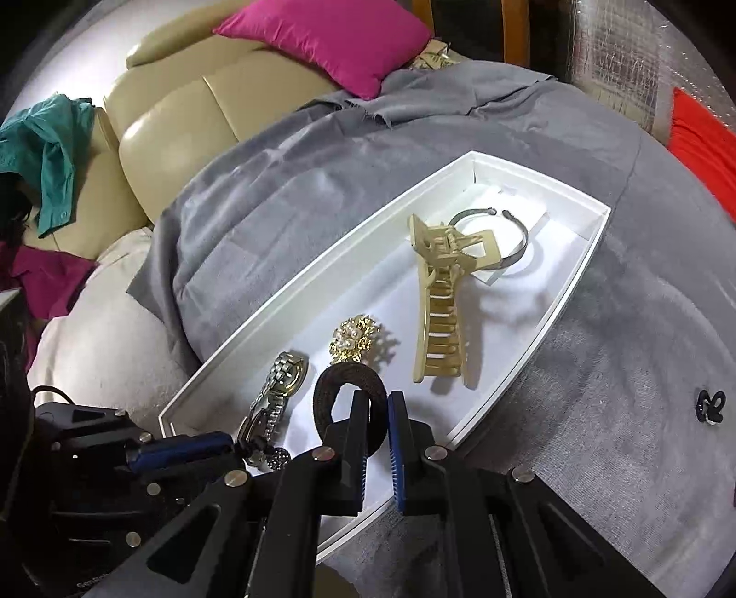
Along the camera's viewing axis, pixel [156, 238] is 333 millimetres out.
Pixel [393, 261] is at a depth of 210 millimetres.
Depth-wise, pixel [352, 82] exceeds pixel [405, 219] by 160 millimetres.
